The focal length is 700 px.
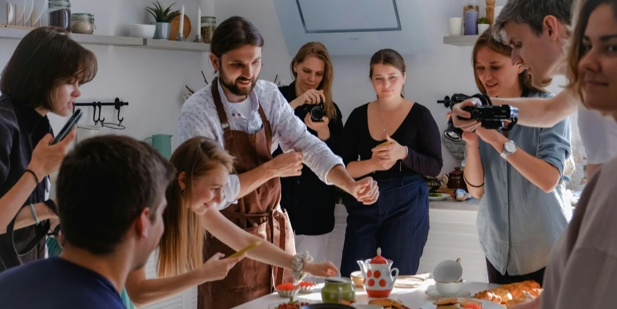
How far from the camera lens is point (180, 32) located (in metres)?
4.23

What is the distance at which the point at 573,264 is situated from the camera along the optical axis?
85cm

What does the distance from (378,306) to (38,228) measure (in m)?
0.98

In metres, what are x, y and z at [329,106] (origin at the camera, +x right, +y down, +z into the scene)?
(0.11, -0.25, 3.64)

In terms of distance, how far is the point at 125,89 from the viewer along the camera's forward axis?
4063mm

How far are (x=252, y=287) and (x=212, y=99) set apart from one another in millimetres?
681

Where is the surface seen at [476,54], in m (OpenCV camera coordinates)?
(0.63, -0.38, 2.61)

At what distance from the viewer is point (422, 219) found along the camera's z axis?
135 inches

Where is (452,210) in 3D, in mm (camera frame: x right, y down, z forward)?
(785, 304, 3793)

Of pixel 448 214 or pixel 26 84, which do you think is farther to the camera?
pixel 448 214

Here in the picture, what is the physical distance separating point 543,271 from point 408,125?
1.22m

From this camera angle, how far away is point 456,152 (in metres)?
4.18

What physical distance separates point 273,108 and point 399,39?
1.83 metres

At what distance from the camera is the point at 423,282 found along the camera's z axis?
7.61 ft

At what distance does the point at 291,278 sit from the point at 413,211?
106cm

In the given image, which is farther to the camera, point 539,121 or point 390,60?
point 390,60

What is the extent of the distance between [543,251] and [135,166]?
64.6 inches

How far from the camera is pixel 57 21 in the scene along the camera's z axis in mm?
3417

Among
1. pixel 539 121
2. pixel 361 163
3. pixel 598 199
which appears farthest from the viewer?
pixel 361 163

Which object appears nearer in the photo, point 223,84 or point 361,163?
point 223,84

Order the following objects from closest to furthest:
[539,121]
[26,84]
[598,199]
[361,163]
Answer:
[598,199] < [26,84] < [539,121] < [361,163]

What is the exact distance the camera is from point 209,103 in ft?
8.15

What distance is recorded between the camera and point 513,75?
8.27 ft
